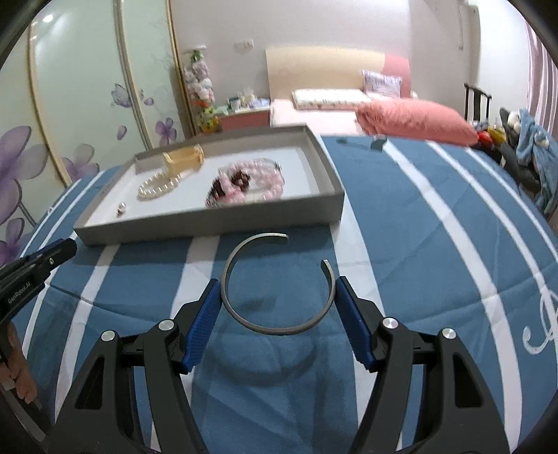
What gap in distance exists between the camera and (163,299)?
151 mm

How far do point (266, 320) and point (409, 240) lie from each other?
14.4 cm

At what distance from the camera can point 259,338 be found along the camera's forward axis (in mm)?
127

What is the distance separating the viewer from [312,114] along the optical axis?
144.5 centimetres

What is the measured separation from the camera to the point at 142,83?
1.09 meters

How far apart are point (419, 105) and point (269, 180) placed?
3.995 ft

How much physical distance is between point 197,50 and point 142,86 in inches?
27.67

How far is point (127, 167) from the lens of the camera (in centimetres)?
30.9

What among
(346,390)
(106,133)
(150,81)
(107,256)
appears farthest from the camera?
(150,81)

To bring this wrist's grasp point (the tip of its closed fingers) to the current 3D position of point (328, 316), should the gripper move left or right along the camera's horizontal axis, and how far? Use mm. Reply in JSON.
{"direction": "right", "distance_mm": 33}

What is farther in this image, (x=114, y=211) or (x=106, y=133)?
(x=106, y=133)

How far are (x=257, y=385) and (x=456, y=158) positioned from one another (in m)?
0.47

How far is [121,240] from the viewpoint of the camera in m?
0.20

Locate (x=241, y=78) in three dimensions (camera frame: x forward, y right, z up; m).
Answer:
(1.729, -0.360, 1.454)

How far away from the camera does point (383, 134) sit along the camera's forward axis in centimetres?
96.0

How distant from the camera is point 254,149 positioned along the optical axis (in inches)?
12.97

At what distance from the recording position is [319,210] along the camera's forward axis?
0.602 feet

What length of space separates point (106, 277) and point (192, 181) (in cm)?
17.4

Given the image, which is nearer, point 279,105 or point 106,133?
point 106,133

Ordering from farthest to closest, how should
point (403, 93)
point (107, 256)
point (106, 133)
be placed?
point (403, 93)
point (106, 133)
point (107, 256)

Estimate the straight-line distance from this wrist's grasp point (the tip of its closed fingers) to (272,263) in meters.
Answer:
0.04

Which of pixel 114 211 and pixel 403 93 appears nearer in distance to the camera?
pixel 114 211

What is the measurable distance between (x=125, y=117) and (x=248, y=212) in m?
1.49

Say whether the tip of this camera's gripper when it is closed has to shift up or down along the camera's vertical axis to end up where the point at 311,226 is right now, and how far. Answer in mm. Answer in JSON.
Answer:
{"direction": "up", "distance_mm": 37}

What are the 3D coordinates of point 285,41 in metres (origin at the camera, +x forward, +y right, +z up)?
(1.467, 0.068, 1.744)

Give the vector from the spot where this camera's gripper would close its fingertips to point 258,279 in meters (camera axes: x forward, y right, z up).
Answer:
(0.032, -0.016, -0.004)

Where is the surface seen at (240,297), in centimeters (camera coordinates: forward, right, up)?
(15.1, -2.8, -5.2)
